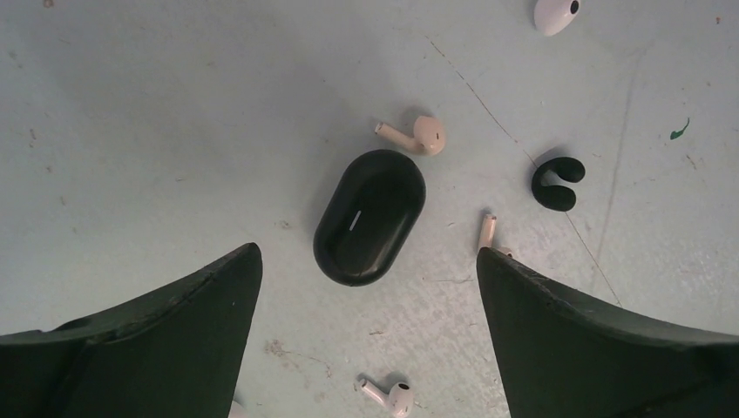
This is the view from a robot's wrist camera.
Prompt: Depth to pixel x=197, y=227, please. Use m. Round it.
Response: 0.18

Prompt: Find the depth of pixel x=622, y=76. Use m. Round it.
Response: 0.18

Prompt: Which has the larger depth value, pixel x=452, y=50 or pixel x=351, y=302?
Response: pixel x=351, y=302

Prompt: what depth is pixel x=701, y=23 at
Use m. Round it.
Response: 0.17

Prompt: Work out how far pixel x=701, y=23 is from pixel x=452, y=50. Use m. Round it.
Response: 0.12

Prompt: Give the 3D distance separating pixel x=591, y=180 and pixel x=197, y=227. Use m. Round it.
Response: 0.20

